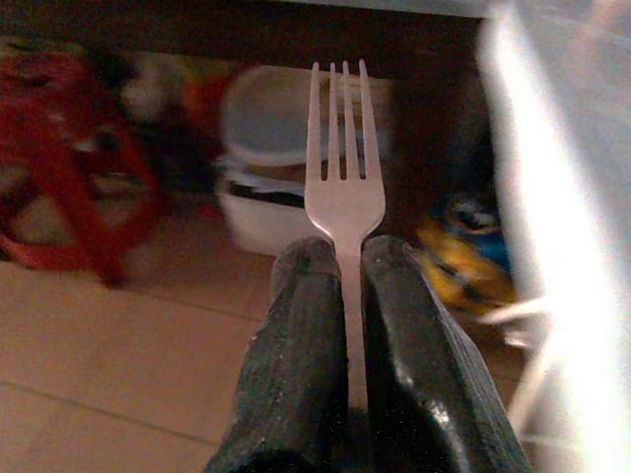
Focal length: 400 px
Quick one: pixel x=264, y=178 nearer the lens than the fork at x=343, y=187?
no

Quick one: pixel x=52, y=147 nearer the lens than pixel x=358, y=286?
no

How far does pixel x=126, y=265 lie from the point of view of this shot (cm)?
98.3 cm

Tell me the distance between pixel x=260, y=116 and the fork at x=343, y=187. I need it in cm.
88.7 cm

What's the z-distance of pixel x=79, y=310 from the camera (cm)?
90.5 cm

Where along the depth axis is pixel x=16, y=249, counting from the camera (cm)?
92.1 cm

Depth estimate for pixel x=260, y=116, please. I need it in cm.
95.4 cm

